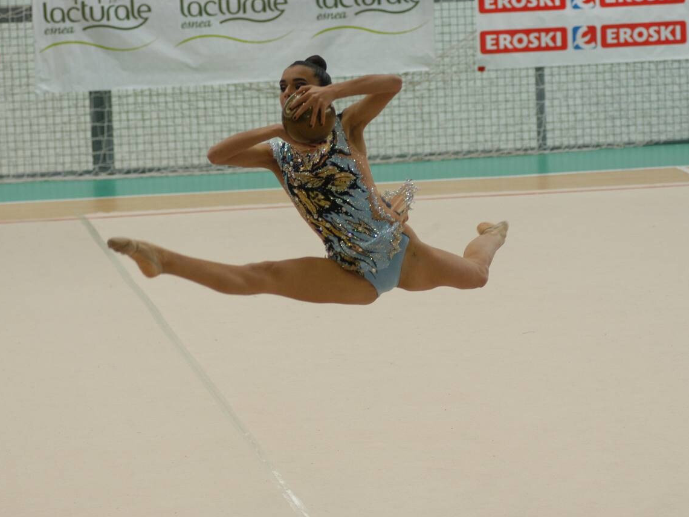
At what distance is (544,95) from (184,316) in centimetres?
926

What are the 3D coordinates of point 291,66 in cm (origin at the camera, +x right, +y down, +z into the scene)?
(-17, -61, 670)

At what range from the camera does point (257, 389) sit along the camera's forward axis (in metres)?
9.15

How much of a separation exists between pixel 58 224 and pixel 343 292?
8.55 metres

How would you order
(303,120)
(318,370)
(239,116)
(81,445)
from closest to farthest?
(303,120), (81,445), (318,370), (239,116)

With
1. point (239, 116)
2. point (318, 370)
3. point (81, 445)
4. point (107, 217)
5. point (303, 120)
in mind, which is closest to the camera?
point (303, 120)

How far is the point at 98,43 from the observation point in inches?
705

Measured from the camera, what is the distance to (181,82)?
59.4 feet

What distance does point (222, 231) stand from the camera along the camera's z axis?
14.6 meters

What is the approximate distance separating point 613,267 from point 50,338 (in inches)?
143

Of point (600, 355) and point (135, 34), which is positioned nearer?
point (600, 355)

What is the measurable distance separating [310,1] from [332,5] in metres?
0.19

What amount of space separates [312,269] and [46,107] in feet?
43.8

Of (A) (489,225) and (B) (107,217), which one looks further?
(B) (107,217)

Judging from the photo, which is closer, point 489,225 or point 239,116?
point 489,225

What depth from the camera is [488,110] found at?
70.3ft

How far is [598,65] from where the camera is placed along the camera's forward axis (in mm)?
20460

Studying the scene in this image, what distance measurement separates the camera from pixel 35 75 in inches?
703

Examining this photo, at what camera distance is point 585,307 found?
36.5 feet

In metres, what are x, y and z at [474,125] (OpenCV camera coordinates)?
(1.30, -1.33, 20.99)

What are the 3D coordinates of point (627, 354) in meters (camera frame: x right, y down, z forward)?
(1.31, 0.44, 9.73)

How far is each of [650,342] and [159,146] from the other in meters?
11.3

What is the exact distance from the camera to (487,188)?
676 inches
